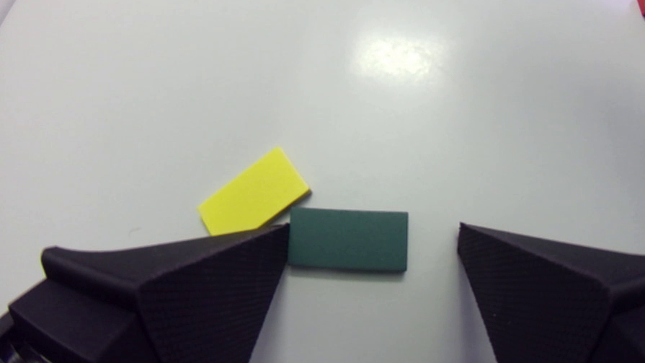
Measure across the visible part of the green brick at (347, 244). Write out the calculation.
Actual size ≈ 2.1 cm
Endpoints: (347, 269), (349, 210)
Size in pixels = √((349 - 347)² + (269 - 210)²) = 59 px
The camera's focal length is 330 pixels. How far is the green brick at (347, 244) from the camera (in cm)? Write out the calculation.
Depth = focal length × actual size / size in pixels = 330 × 2.1 / 59 = 11.7 cm
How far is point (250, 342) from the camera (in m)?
0.08
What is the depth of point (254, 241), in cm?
8.6
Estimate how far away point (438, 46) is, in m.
0.14
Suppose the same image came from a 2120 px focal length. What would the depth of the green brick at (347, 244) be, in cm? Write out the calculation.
Depth = focal length × actual size / size in pixels = 2120 × 2.1 / 59 = 75.5 cm
